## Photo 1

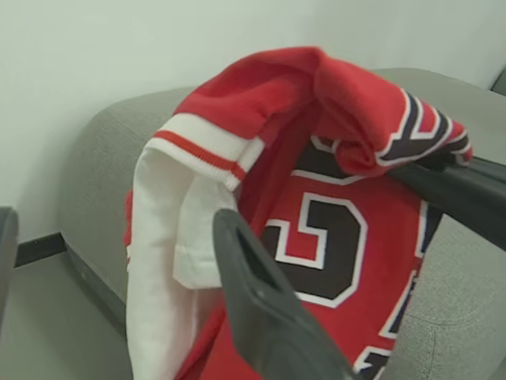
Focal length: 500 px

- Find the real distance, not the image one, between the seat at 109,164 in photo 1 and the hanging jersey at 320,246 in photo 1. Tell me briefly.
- roughly 466 mm
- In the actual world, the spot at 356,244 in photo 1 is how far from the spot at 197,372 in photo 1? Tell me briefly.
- Close to 89 mm.
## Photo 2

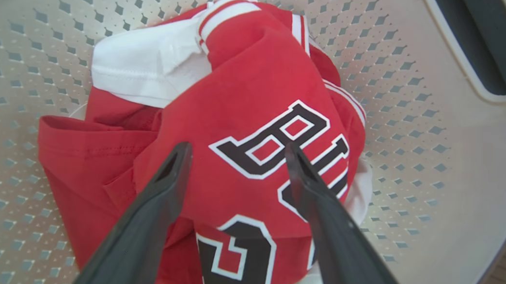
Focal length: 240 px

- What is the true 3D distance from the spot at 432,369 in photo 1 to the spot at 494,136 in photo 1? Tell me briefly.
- Approximately 589 mm.
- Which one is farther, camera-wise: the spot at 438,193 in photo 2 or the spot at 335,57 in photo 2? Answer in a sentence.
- That's the spot at 335,57 in photo 2.
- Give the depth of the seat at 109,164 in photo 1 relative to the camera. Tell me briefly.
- 616 mm, roughly.
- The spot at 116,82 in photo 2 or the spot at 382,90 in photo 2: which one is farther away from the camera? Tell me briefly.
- Looks like the spot at 382,90 in photo 2.
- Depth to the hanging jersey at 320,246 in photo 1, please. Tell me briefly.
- About 202 mm.
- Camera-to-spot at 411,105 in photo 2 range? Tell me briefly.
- 170 mm from the camera.
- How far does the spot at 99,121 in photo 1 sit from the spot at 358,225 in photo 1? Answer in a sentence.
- My estimate is 522 mm.
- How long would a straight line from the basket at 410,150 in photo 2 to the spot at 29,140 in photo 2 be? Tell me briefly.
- ~276 mm
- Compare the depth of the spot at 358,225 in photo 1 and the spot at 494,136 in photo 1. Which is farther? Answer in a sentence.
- My answer is the spot at 494,136 in photo 1.
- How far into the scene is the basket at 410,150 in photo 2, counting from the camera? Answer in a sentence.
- The camera is 173 mm from the basket at 410,150 in photo 2.
